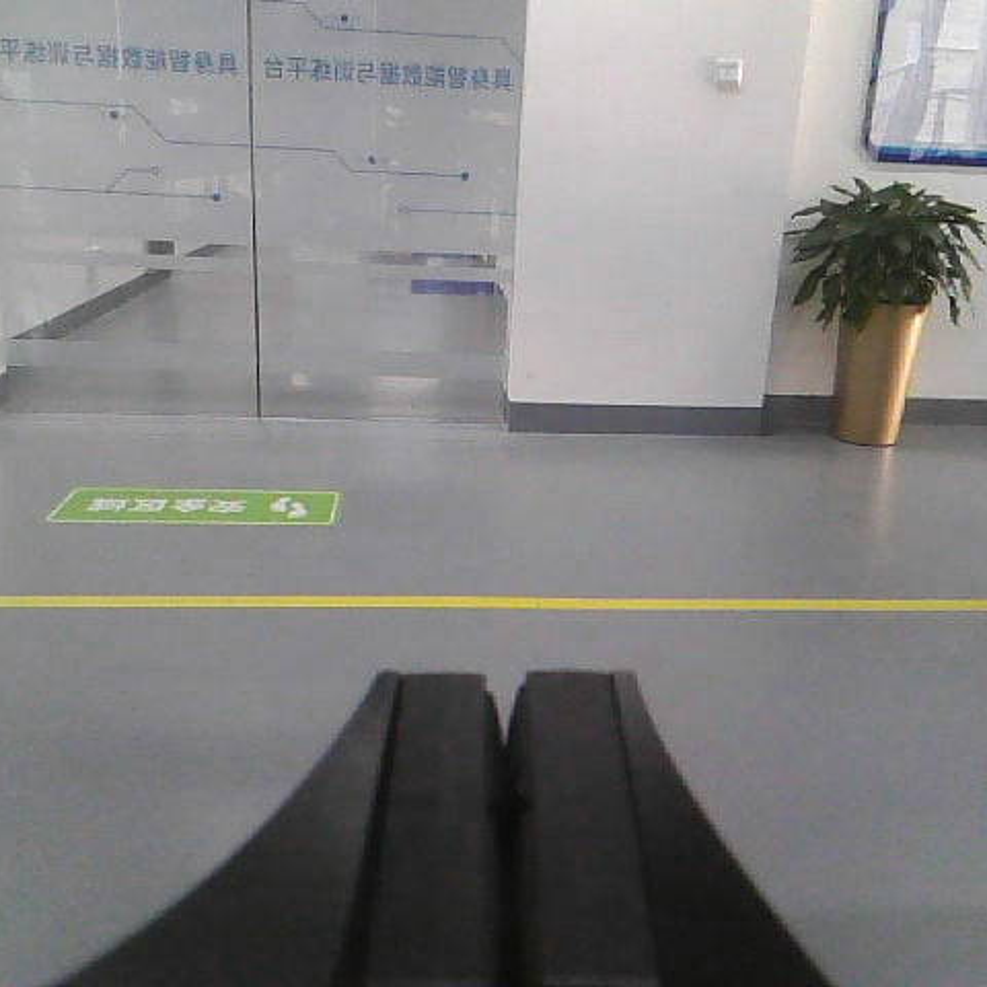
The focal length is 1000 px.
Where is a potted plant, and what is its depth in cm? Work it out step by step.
Position in the image: (887, 247)
Edges: (835, 393), (907, 185)
Size in the image = √((907 − 835)² + (393 − 185)²) = 220 px
True size ≈ 75.9 cm
Depth = focal length × true size / size in the image = 1000 × 75.9 / 220 = 345.0 cm
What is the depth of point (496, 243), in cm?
345.7
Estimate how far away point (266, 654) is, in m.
1.984
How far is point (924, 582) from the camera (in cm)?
246.8
